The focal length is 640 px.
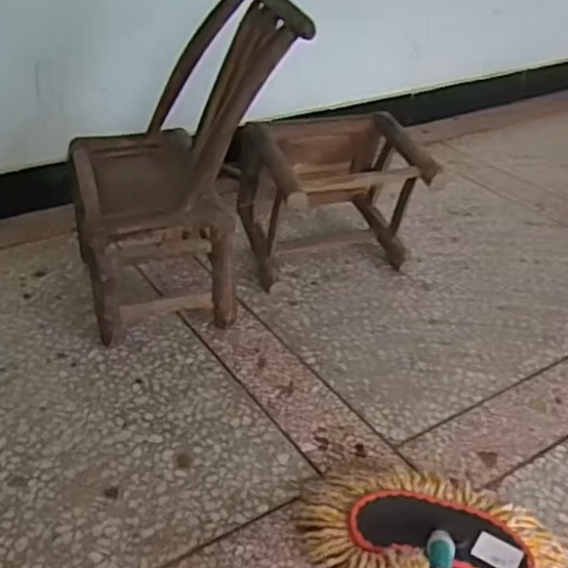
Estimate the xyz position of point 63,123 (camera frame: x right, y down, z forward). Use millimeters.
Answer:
(-632, -460, 1827)

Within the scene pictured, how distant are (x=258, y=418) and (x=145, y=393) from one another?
8.71 inches

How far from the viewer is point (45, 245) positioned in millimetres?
1634

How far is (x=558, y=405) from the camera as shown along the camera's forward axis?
1240 millimetres

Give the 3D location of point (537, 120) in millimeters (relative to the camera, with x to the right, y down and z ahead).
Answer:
(1046, -674, 2727)

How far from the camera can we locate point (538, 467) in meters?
1.101

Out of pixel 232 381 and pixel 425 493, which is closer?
pixel 425 493

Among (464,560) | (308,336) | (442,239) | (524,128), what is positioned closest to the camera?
(464,560)

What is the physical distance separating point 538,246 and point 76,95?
4.446 feet

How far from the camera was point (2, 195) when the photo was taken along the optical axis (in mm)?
1889

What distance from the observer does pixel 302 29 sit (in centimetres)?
103.9

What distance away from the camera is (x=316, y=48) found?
7.338 ft

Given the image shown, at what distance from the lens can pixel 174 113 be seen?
1.431 meters

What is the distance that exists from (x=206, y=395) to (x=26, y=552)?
0.413 metres

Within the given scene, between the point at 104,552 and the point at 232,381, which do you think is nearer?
the point at 104,552

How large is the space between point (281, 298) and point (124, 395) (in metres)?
0.453

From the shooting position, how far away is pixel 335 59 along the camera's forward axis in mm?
2301

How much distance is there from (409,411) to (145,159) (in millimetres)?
768

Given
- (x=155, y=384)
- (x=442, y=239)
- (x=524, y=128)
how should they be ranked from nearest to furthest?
1. (x=155, y=384)
2. (x=442, y=239)
3. (x=524, y=128)

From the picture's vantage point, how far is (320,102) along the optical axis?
2.394 m

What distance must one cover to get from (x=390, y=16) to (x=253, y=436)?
69.58 inches

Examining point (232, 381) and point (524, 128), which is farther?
point (524, 128)

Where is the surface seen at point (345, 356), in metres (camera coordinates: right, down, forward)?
(0.128, 0.151, 1.323)
